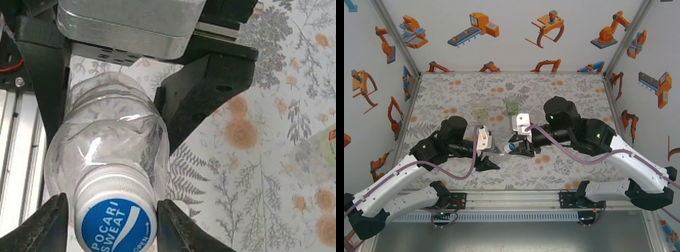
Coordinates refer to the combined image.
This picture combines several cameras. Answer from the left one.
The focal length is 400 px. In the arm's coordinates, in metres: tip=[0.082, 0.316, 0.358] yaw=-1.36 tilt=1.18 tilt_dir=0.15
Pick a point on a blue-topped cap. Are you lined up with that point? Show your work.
Blue-topped cap: pixel (114, 227)
Going straight down, the gripper lands at: (111, 206)
Offset right in the picture ≈ 0.000 m
Offset up in the picture ≈ -0.009 m
Picture right, in the arm's axes = (cos(yaw), sin(yaw)) = (cos(-1.36), sin(-1.36)) = (0.209, -0.978)
Picture up, in the arm's axes = (-sin(yaw), cos(yaw)) = (0.978, 0.209)
Move = offset right × picture right + offset up × picture up = 0.000 × (0.209, -0.978) + (-0.009) × (0.978, 0.209) = (-0.009, -0.002) m
Goal = tip + move = (0.082, 0.316) + (-0.009, -0.002) = (0.073, 0.314) m
Distance to move = √((-0.009)² + (-0.002)²) = 0.009 m
Lined up (within 0.02 m)? 0.009 < 0.02, so yes
